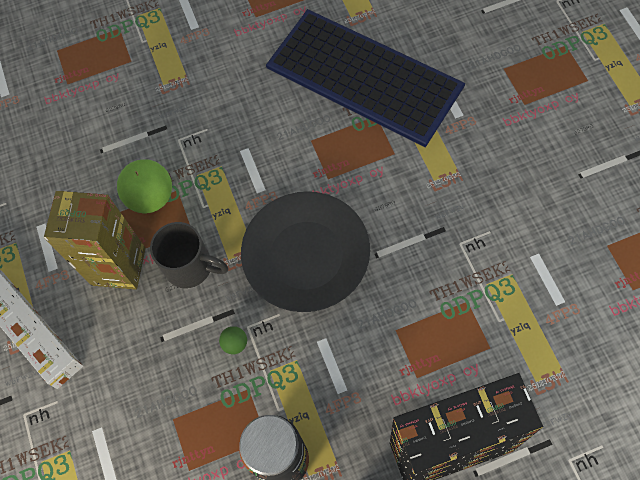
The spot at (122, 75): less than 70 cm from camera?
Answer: no
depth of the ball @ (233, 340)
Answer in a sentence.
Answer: That's 110.9 cm.
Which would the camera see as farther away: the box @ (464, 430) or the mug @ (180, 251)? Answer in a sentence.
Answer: The mug is further away.
